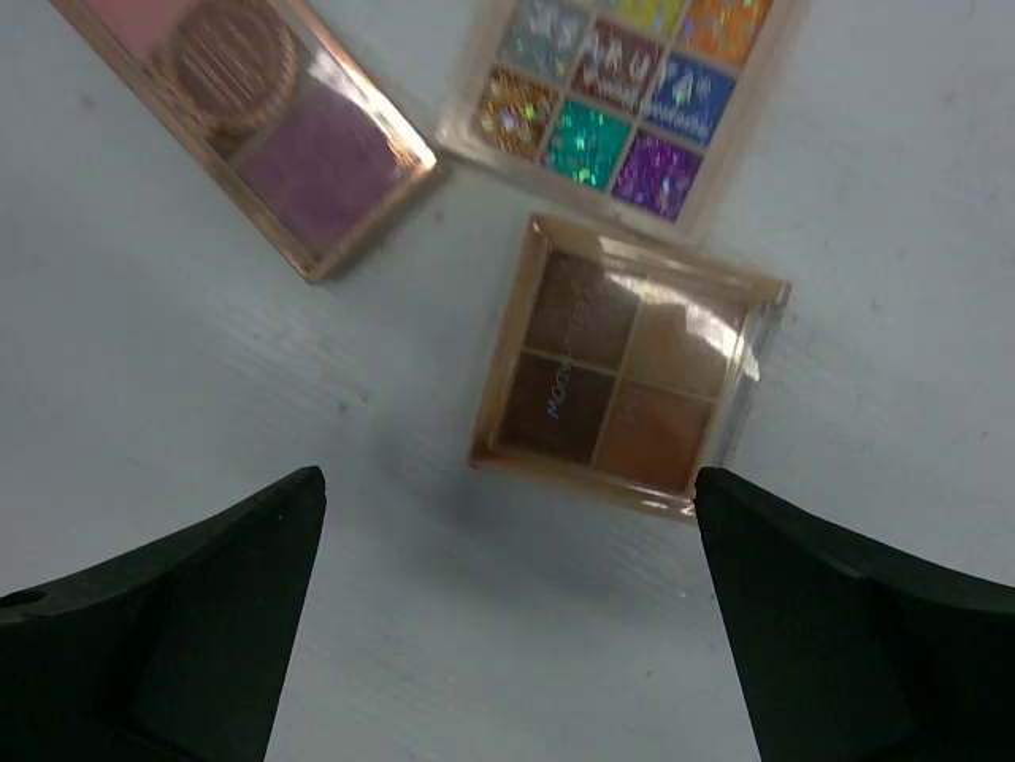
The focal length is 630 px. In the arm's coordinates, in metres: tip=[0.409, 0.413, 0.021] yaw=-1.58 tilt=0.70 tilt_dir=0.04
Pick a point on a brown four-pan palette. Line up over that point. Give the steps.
Brown four-pan palette: at (625, 372)
Where the gripper would land: (510, 459)
Gap right in the picture ≈ 0.031 m
Gap up in the picture ≈ 0.024 m
Picture right, in the arm's axes = (cos(yaw), sin(yaw)) = (cos(-1.58), sin(-1.58)) = (-0.009, -1.000)
Picture up, in the arm's axes = (-sin(yaw), cos(yaw)) = (1.000, -0.009)
Move = gap right × picture right + gap up × picture up = 0.031 × (-0.009, -1.000) + 0.024 × (1.000, -0.009) = (0.024, -0.031) m
Goal = tip + move = (0.409, 0.413) + (0.024, -0.031) = (0.433, 0.382) m
Length of the move = √(0.024² + (-0.031)²) = 0.039 m
Lined up before the move (within 0.02 m)? 0.039 ≥ 0.02, so no
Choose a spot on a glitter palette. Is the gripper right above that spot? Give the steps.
Glitter palette: at (636, 96)
Where the gripper would land: (510, 459)
Gap right in the picture ≈ 0.031 m
Gap up in the picture ≈ 0.092 m
Picture right, in the arm's axes = (cos(yaw), sin(yaw)) = (cos(-1.58), sin(-1.58)) = (-0.009, -1.000)
Picture up, in the arm's axes = (-sin(yaw), cos(yaw)) = (1.000, -0.009)
Move = gap right × picture right + gap up × picture up = 0.031 × (-0.009, -1.000) + 0.092 × (1.000, -0.009) = (0.092, -0.032) m
Goal = tip + move = (0.409, 0.413) + (0.092, -0.032) = (0.501, 0.381) m
Length of the move = √(0.092² + (-0.032)²) = 0.097 m
Lined up (within 0.02 m)? 0.097 ≥ 0.02, so no
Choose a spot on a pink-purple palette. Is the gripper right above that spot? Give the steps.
Pink-purple palette: at (262, 113)
Where the gripper would land: (510, 459)
Gap right in the picture ≈ -0.061 m
Gap up in the picture ≈ 0.089 m
Picture right, in the arm's axes = (cos(yaw), sin(yaw)) = (cos(-1.58), sin(-1.58)) = (-0.009, -1.000)
Picture up, in the arm's axes = (-sin(yaw), cos(yaw)) = (1.000, -0.009)
Move = gap right × picture right + gap up × picture up = -0.061 × (-0.009, -1.000) + 0.089 × (1.000, -0.009) = (0.090, 0.060) m
Goal = tip + move = (0.409, 0.413) + (0.090, 0.060) = (0.499, 0.473) m
Length of the move = √(0.090² + 0.060²) = 0.108 m
Lined up (within 0.02 m)? 0.108 ≥ 0.02, so no
